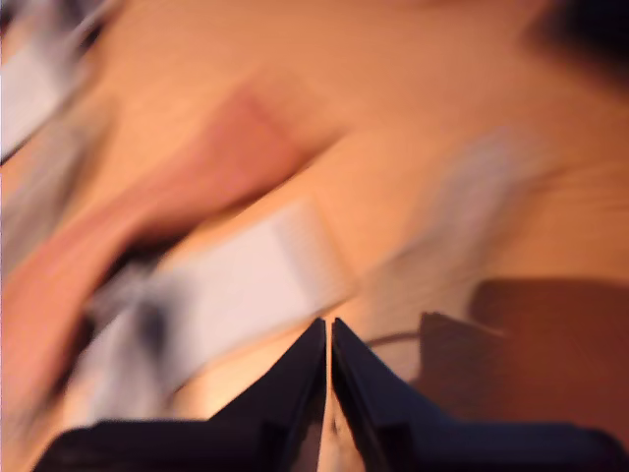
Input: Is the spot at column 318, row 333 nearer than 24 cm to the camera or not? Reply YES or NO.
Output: YES
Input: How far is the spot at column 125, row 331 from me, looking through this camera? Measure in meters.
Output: The camera is 0.258 m from the spot at column 125, row 331.
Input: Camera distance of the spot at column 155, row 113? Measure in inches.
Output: Around 12.3 in.
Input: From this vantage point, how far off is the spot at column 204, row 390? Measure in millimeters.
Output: Depth: 250 mm.
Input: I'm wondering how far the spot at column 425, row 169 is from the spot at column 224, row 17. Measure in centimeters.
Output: Roughly 19.2 cm.
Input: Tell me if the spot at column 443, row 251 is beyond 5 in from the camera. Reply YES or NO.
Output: YES
